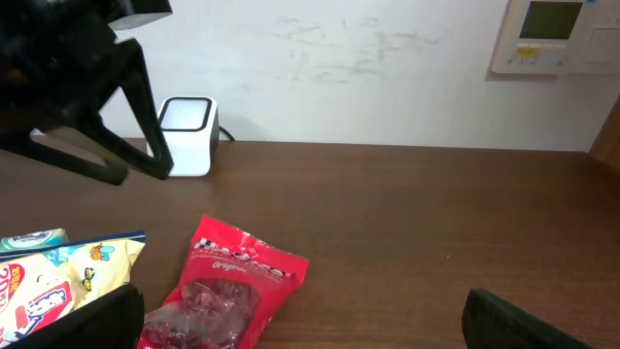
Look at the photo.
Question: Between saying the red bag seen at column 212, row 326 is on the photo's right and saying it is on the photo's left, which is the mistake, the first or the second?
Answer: the first

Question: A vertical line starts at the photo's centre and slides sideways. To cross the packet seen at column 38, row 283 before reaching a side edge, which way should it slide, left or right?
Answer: left

